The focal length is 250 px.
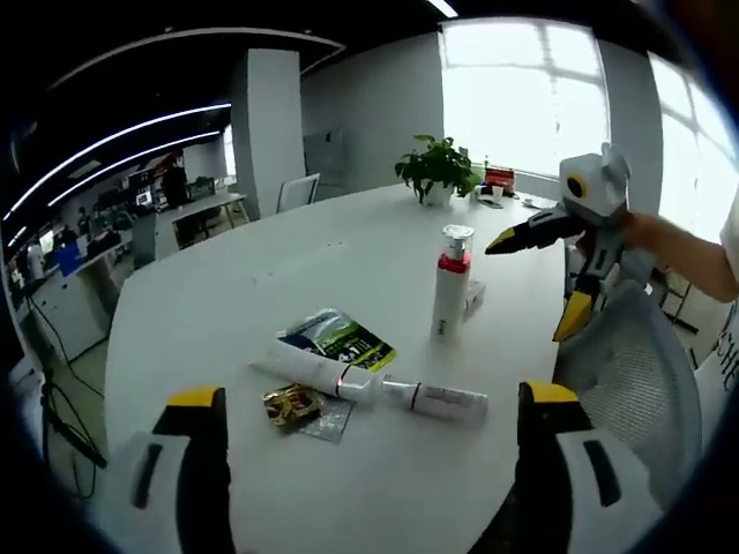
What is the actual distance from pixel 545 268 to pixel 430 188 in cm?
65.0

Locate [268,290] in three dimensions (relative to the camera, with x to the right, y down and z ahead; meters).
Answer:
(-0.227, 0.030, 0.490)

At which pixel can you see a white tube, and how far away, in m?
[304, 369], 0.277 m

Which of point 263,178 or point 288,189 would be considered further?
point 263,178

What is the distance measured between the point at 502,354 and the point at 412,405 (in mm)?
161

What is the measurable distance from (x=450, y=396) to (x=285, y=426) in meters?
0.189

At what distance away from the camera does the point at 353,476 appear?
179mm

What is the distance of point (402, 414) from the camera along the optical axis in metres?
0.244

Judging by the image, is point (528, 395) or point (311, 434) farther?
point (311, 434)

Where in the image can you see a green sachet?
[336, 338]

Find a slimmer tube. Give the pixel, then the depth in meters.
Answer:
(437, 399), 0.229 meters

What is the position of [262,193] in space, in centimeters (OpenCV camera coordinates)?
(-130.7, -97.3, 253.3)

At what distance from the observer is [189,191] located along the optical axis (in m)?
2.838

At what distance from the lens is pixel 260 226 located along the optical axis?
941mm

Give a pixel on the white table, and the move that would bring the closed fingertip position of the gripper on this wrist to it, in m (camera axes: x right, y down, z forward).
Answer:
(346, 261), offset (-0.064, -0.087, 0.469)

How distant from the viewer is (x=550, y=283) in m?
0.456

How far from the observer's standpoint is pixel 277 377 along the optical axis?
292mm

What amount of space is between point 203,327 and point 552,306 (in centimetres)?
68.2

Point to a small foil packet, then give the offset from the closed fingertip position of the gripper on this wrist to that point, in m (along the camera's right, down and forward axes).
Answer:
(292, 406), offset (-0.091, 0.100, 0.117)

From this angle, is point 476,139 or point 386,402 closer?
point 386,402

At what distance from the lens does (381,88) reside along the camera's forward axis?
2318 millimetres

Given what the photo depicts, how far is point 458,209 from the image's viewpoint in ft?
3.407
